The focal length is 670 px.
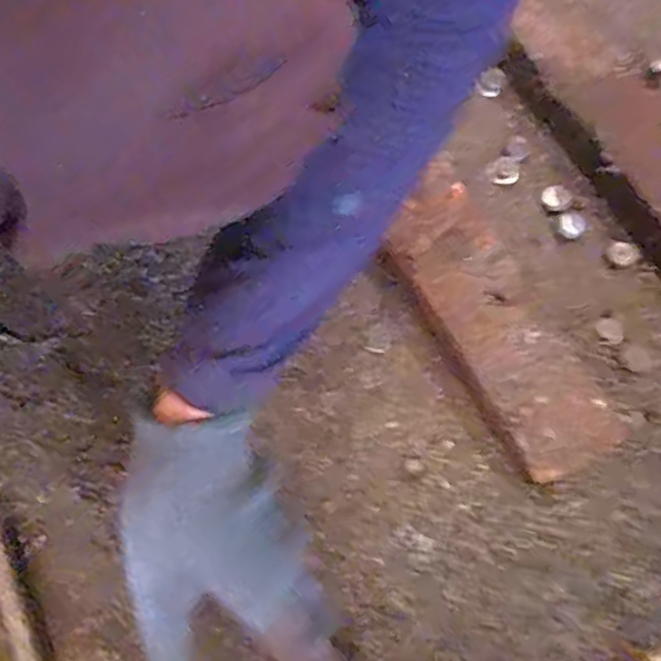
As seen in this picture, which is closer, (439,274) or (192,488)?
(192,488)

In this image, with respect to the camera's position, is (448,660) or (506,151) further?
(506,151)

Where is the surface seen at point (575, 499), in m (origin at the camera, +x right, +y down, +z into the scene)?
(0.185, 0.128, 0.506)

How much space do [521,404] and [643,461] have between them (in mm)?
123

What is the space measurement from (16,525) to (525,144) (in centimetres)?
50.2

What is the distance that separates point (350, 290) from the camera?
53.9 centimetres

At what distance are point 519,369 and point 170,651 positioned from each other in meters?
0.300

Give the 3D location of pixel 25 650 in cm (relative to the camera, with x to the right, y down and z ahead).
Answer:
(-21.3, 22.4, 46.8)

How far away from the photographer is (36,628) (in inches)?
18.70

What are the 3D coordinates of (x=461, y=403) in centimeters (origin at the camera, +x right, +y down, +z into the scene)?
(10.3, 5.7, 52.4)

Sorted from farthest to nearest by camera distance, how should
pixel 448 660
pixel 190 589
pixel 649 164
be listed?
pixel 649 164 → pixel 448 660 → pixel 190 589

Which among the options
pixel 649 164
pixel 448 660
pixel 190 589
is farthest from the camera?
pixel 649 164

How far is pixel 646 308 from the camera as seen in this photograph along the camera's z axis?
1.766ft

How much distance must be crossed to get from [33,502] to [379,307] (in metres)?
0.305

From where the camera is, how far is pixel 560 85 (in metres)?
0.545

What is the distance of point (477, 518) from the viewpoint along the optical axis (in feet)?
1.646

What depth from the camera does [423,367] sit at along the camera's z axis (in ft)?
1.744

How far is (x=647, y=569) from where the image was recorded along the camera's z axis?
19.79 inches

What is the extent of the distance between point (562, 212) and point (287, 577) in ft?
1.267

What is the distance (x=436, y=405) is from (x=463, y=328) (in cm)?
7.3

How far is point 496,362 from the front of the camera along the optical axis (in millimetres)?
484

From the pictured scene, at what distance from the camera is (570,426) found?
47.6cm

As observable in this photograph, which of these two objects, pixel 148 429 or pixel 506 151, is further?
pixel 506 151
